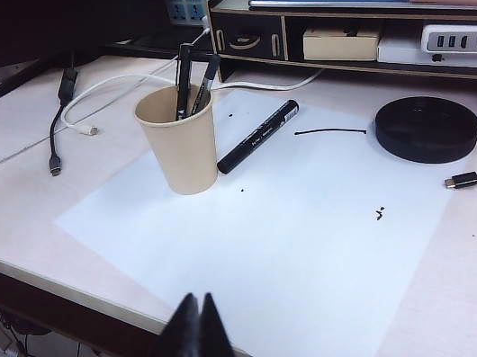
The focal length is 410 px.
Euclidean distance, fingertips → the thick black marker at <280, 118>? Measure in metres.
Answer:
0.393 m
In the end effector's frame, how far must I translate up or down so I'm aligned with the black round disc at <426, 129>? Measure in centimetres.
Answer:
13.6 cm down
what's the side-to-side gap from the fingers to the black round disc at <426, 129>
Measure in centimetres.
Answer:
19.9 cm right
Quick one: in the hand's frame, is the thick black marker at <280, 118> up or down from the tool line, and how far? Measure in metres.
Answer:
0.147 m down
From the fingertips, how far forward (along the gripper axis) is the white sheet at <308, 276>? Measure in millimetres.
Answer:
153 mm
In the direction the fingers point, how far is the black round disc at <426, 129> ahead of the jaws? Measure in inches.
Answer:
12.5 in
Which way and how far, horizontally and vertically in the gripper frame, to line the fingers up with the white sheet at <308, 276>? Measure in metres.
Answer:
0.058 m right, 0.173 m down
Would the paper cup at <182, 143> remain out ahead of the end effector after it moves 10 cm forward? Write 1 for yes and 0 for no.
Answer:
1
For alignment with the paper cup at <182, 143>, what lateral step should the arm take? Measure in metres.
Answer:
0.048 m left
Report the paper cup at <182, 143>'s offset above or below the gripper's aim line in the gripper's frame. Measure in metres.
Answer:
0.113 m down
